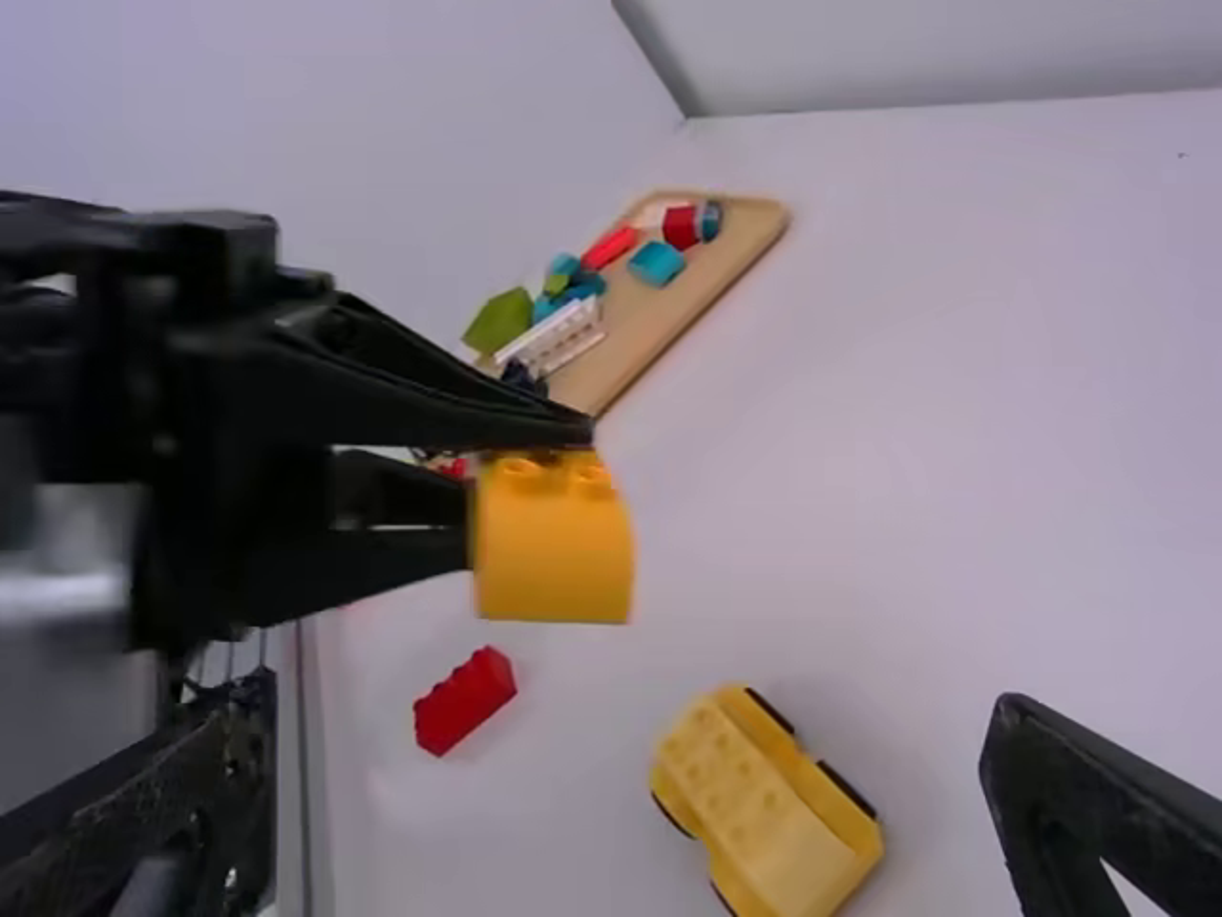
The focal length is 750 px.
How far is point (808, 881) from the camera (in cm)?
24.6
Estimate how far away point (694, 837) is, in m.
0.295
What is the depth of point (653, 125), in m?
0.927
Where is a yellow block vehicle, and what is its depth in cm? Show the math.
Position in the image: (791, 835)
Endpoints: (711, 858), (811, 758)
Apparent size = √((811 - 711)² + (858 - 758)²) = 141 px
Real size ≈ 5.1 cm
Depth = focal length · real size / apparent size = 750 · 5.1 / 141 = 27.1 cm
